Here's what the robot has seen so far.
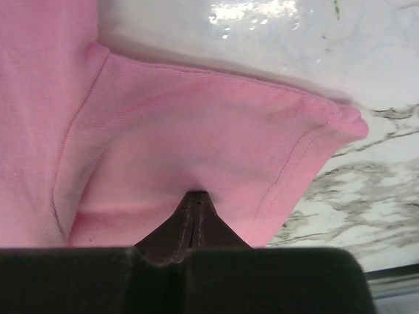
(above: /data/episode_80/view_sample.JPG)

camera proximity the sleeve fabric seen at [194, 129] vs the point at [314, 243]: the sleeve fabric seen at [194, 129]
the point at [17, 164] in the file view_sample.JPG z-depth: 118 millimetres
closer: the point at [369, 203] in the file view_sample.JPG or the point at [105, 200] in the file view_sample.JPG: the point at [105, 200] in the file view_sample.JPG
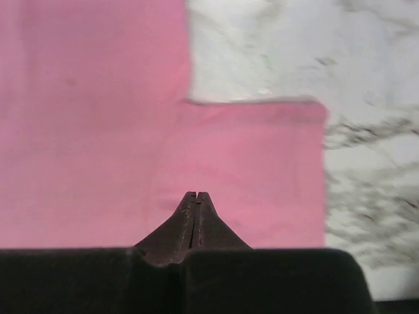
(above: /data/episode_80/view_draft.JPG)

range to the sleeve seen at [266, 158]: 229 millimetres
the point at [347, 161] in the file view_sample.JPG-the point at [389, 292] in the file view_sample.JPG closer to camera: the point at [347, 161] in the file view_sample.JPG
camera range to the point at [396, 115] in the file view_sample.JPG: 134 millimetres
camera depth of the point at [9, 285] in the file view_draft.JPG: 31 millimetres
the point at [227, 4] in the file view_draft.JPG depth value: 179 millimetres
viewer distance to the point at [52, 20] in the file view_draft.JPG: 175 millimetres
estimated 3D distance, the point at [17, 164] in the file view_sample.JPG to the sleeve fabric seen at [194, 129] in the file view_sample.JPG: 75 millimetres
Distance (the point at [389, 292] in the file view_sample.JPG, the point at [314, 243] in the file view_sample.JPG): 227 millimetres
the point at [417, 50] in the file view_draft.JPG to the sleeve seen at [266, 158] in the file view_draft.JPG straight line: 129 millimetres
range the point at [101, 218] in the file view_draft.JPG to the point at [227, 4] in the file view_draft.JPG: 191 millimetres
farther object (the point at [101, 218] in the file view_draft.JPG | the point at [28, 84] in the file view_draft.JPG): the point at [101, 218] in the file view_draft.JPG
